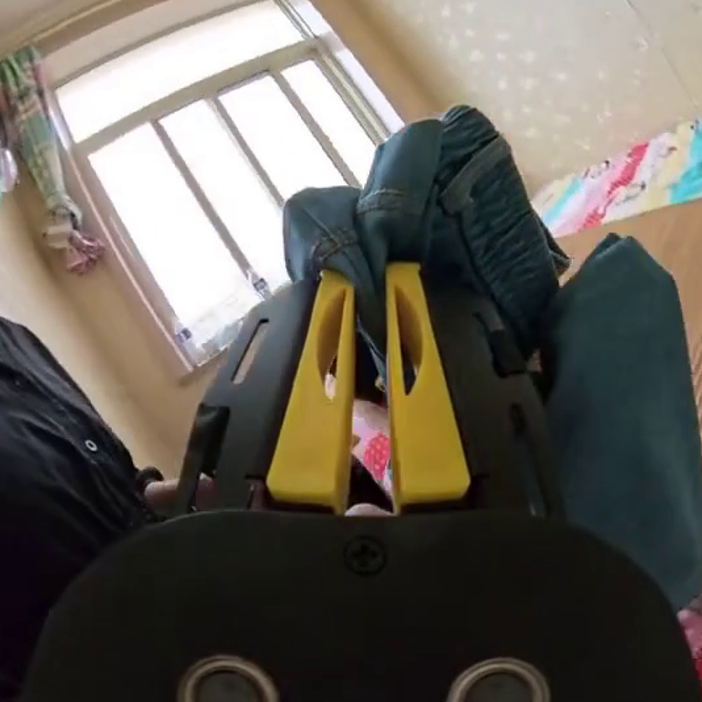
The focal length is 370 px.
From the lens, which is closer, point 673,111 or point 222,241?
point 673,111

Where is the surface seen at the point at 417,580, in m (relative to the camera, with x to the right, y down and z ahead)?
(0.009, 0.034, 0.049)

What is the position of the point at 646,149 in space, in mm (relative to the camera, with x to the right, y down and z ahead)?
(1295, -800, 1105)

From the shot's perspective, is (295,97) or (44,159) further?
(295,97)

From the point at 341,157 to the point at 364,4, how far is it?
1187 mm

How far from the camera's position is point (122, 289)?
1641 millimetres

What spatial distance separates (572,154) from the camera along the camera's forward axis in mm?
1528

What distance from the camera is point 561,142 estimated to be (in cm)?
153.3

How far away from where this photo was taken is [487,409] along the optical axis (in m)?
0.074

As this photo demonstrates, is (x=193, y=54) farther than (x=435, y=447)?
Yes

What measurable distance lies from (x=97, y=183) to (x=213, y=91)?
94.1cm

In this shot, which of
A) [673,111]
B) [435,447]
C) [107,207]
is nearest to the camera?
[435,447]

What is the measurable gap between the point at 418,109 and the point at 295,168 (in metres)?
0.926

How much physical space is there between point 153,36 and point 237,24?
0.624 m

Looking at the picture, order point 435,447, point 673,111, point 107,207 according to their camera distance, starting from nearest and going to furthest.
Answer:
point 435,447, point 673,111, point 107,207

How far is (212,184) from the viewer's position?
6.170ft

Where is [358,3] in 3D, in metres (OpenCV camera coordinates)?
(0.033, -2.418, 1.816)

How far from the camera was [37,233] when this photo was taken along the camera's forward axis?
1.382 meters

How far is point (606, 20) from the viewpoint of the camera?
877 millimetres

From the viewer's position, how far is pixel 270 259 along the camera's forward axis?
196.7 centimetres

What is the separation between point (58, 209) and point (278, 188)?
1.226 metres

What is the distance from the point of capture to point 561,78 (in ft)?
4.157
